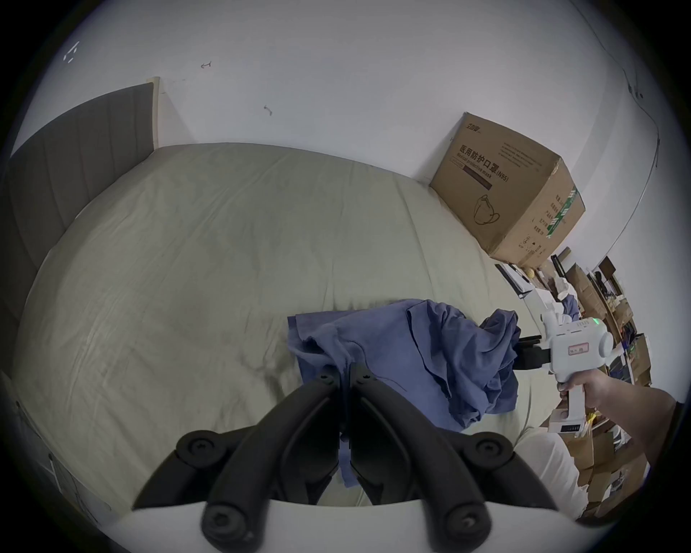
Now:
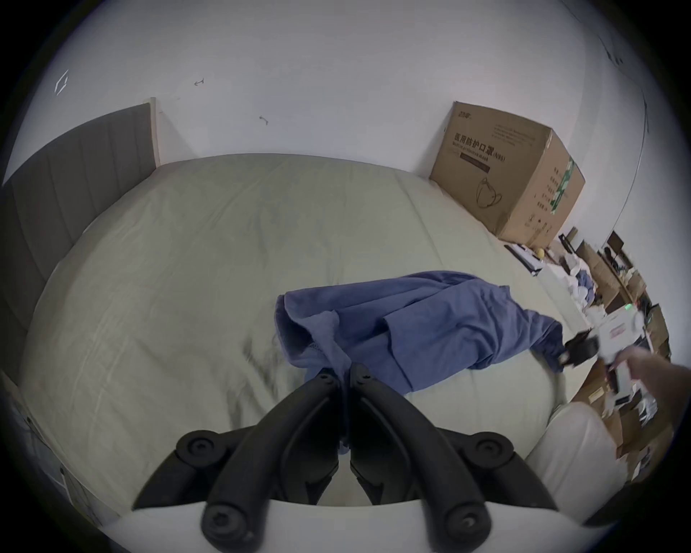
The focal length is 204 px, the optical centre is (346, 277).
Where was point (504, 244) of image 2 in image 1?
[496, 263]
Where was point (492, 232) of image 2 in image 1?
[485, 249]
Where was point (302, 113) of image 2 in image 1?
[308, 108]
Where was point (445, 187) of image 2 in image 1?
[443, 197]
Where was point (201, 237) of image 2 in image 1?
[195, 237]
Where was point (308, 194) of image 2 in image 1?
[305, 197]
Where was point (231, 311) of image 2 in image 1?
[223, 322]
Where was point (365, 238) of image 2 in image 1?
[359, 251]
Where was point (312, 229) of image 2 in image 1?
[306, 238]
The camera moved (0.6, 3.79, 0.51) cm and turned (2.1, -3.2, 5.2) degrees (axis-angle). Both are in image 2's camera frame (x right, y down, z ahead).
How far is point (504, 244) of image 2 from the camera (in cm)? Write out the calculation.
In image 1: (496, 263)
Lens distortion: too large to triangulate
Depth ~ 62.0 cm
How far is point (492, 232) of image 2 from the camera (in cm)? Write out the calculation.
In image 1: (485, 249)
Lens distortion: too large to triangulate
Depth ~ 66.2 cm
